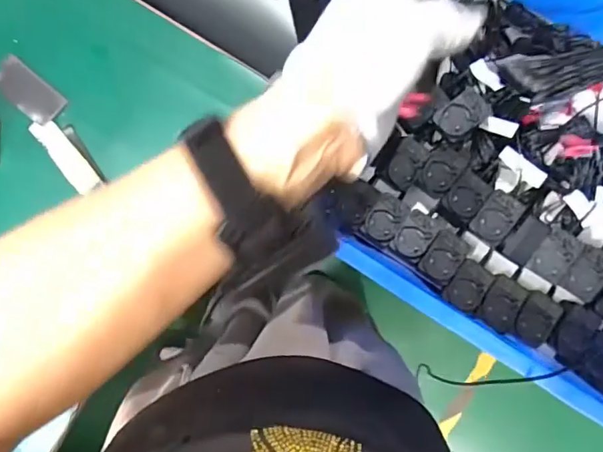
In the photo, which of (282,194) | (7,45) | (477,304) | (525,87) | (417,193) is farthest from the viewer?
(417,193)

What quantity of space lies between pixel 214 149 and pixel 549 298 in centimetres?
51.0

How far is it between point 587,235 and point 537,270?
102 mm

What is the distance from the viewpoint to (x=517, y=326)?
58.0 cm

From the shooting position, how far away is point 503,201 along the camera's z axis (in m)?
0.582

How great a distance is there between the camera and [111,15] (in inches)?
20.77

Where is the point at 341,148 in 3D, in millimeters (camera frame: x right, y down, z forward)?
(19, -36, 239)

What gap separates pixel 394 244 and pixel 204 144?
413mm

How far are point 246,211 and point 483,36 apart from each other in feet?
1.775

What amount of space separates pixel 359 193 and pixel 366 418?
0.295m

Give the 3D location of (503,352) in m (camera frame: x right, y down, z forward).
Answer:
(0.182, 0.114, 0.458)

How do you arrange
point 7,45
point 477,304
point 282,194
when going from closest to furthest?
point 282,194, point 7,45, point 477,304

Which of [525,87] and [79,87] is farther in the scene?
[79,87]

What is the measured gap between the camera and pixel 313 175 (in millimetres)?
239

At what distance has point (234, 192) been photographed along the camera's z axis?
226mm

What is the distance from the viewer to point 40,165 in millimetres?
519

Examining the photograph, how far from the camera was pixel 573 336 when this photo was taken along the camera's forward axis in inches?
22.76

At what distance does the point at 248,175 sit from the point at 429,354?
1283 millimetres

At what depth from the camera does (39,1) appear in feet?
1.695

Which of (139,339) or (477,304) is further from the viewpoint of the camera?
(477,304)

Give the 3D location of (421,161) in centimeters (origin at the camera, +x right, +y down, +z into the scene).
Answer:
(14.2, -7.7, 60.4)

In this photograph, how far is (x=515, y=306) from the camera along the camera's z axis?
23.04 inches

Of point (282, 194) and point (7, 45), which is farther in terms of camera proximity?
point (7, 45)
